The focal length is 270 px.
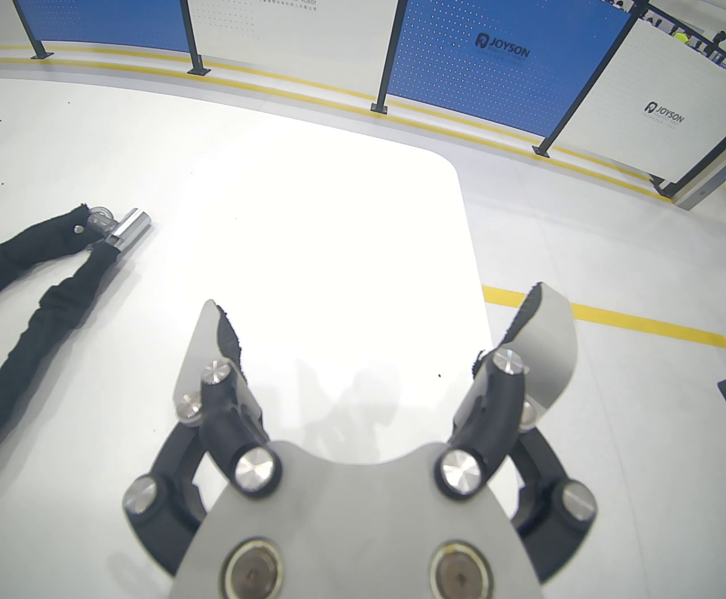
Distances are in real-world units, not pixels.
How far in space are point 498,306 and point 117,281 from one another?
1410 millimetres

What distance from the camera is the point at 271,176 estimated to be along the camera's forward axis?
32.9 cm

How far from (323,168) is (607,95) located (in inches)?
106.02

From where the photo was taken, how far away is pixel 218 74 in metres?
2.05

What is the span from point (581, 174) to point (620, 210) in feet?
1.45

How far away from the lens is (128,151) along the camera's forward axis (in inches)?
12.03

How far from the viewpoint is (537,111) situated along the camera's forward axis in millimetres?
2086

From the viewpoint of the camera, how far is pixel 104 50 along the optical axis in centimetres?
199.6

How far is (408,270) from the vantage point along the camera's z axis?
288 mm

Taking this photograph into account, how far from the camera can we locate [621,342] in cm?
130.5

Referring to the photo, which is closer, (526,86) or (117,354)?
(117,354)

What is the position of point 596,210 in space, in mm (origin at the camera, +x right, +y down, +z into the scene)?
(1739, -579, 1938)

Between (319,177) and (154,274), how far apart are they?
21.3 cm

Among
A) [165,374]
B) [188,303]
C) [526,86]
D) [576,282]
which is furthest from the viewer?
[526,86]

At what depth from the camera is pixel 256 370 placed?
0.674 ft

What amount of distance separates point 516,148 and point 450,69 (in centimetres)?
85.0

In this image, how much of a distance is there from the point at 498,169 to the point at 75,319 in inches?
94.17

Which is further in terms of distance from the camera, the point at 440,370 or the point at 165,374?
the point at 440,370

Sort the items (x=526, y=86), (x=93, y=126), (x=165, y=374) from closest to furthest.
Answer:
(x=165, y=374) < (x=93, y=126) < (x=526, y=86)

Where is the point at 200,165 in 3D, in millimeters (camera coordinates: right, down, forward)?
(-193, -147, 315)

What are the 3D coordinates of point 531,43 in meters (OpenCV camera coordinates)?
(1.163, -1.684, 1.730)

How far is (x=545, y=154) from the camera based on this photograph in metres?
2.28

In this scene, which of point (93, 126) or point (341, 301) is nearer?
point (341, 301)
